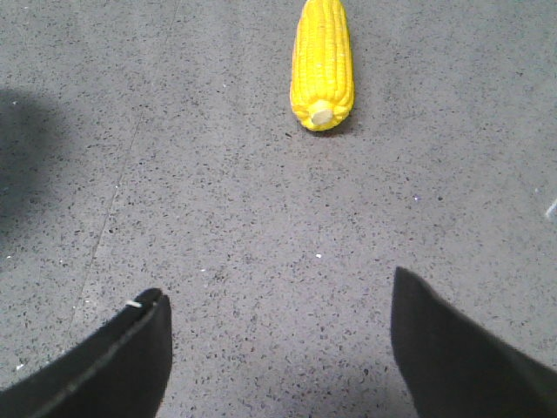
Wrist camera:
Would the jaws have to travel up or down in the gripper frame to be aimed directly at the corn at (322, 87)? Up
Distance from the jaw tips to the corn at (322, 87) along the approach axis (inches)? 9.0 in
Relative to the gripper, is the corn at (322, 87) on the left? No
